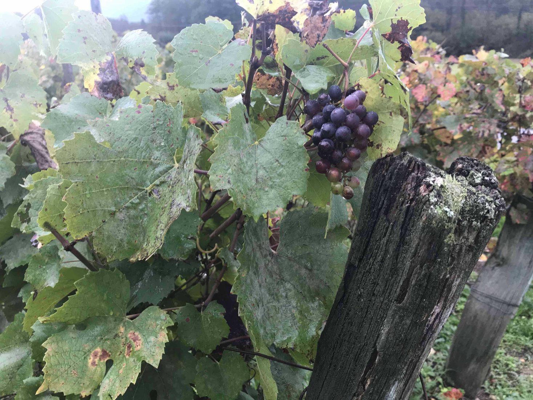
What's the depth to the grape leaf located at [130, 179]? 434 mm
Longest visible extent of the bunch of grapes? 106 mm
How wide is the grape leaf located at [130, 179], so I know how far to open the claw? 152 mm
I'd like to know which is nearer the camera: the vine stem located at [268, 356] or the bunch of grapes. The bunch of grapes
